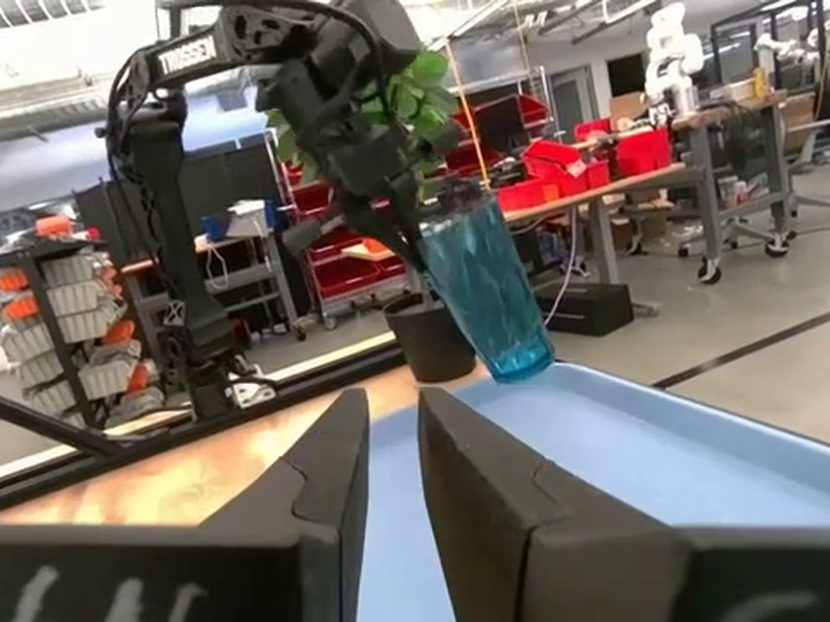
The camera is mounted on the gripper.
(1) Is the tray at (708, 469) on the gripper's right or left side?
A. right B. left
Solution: A
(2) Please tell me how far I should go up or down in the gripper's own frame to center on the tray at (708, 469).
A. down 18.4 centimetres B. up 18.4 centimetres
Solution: A
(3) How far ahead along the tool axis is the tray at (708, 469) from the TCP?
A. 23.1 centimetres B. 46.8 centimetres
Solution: A
